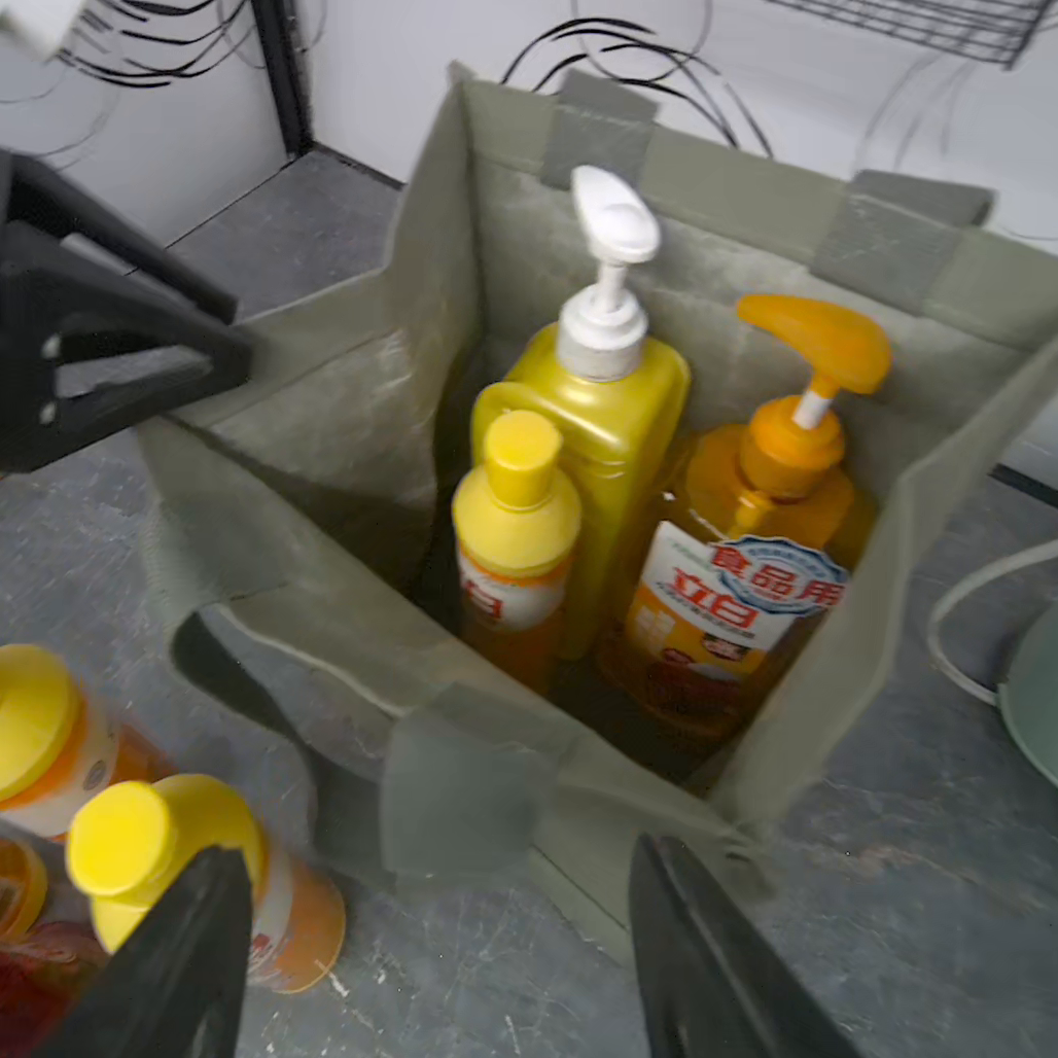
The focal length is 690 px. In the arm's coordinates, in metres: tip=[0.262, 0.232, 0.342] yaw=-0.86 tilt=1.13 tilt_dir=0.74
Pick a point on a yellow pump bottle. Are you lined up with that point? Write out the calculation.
Yellow pump bottle: pixel (764, 518)
Spot straight below the gripper: (473, 1013)
Gap right in the picture ≈ 0.125 m
Gap up in the picture ≈ 0.147 m
Picture right, in the arm's axes = (cos(yaw), sin(yaw)) = (cos(-0.86), sin(-0.86)) = (0.652, -0.758)
Picture up, in the arm's axes = (-sin(yaw), cos(yaw)) = (0.758, 0.652)
Move = gap right * picture right + gap up * picture up = 0.125 * (0.652, -0.758) + 0.147 * (0.758, 0.652) = (0.193, 0.001) m
New position = tip + move = (0.262, 0.232) + (0.193, 0.001) = (0.455, 0.233) m
Distance to move = sqrt(0.193^2 + 0.001^2) = 0.193 m
Lined up (within 0.02 m)? 0.193 >= 0.02, so no
